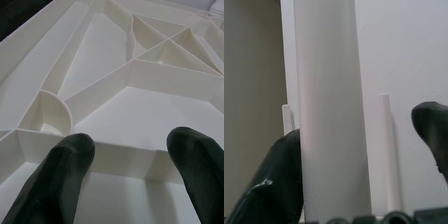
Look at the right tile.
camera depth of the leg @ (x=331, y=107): 7.5 centimeters
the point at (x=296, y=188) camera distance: 7.6 centimeters
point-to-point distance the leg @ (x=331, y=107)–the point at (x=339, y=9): 4.1 centimeters
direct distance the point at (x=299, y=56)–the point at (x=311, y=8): 2.0 centimeters
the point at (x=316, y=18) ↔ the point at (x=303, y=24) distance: 0.6 centimeters
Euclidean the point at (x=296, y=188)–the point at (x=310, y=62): 5.1 centimeters
